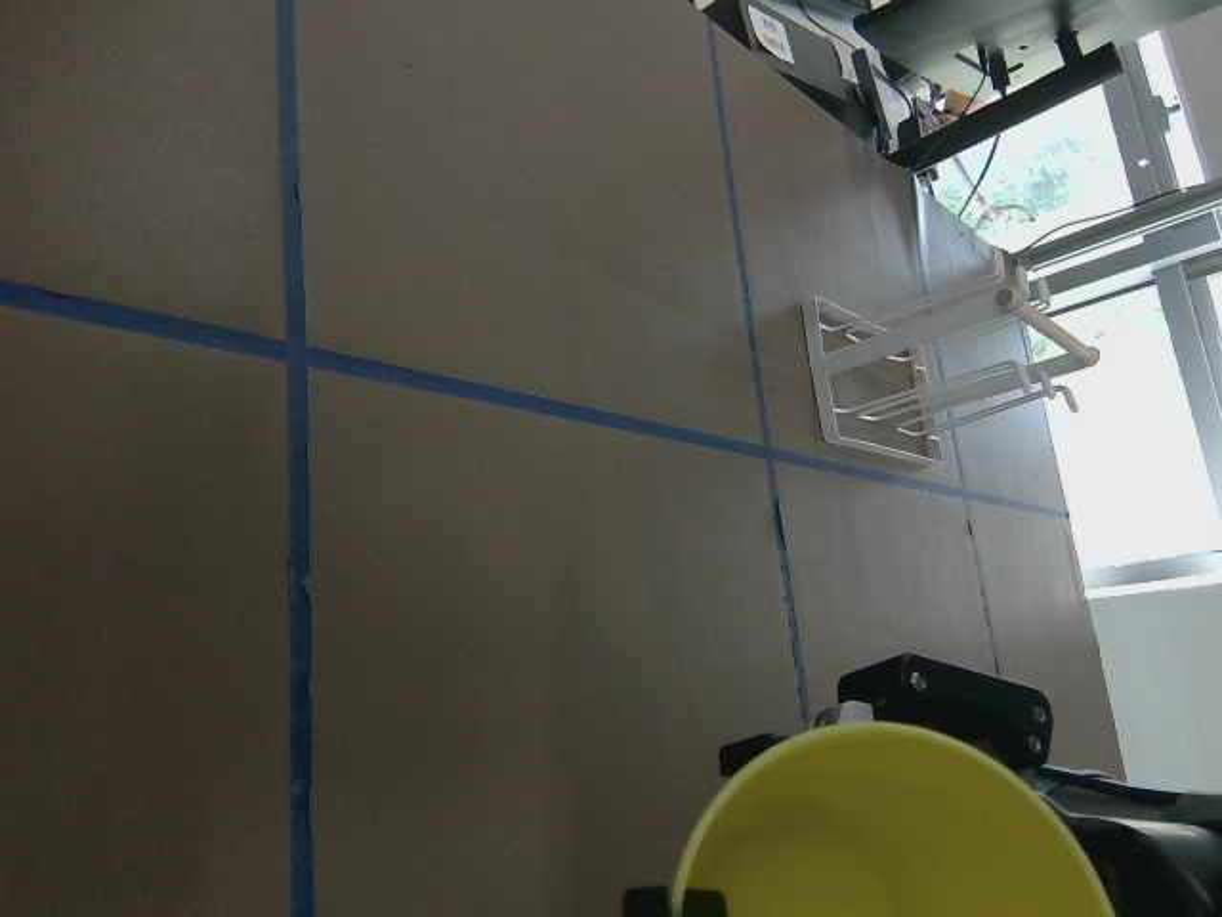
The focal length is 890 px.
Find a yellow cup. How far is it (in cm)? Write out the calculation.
Pixel: (871, 820)
Endpoints: (699, 820), (1058, 820)
Span in the image = 1058 - 699 = 359 px
Actual span ~ 8.6 cm
Distance from the camera = focal length * actual span / span in the image = 890 * 8.6 / 359 = 21.3 cm
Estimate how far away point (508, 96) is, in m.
0.55
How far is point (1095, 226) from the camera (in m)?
1.27
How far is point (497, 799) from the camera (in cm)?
42.4
